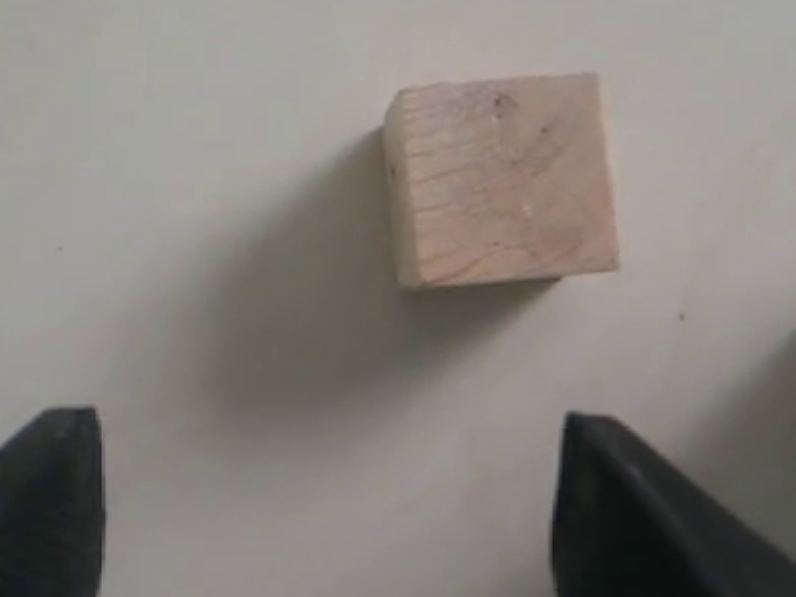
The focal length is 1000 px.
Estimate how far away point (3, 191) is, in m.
0.224
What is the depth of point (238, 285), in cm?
22.4
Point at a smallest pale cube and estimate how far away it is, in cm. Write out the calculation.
Position in the image: (498, 163)
Endpoints: (490, 81), (510, 281)
Size in the image = √((510 − 490)² + (281 − 81)²) = 201 px
Real size ≈ 3.8 cm
Depth = focal length × real size / size in the image = 1000 × 3.8 / 201 = 18.9 cm
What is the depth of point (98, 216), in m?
0.224
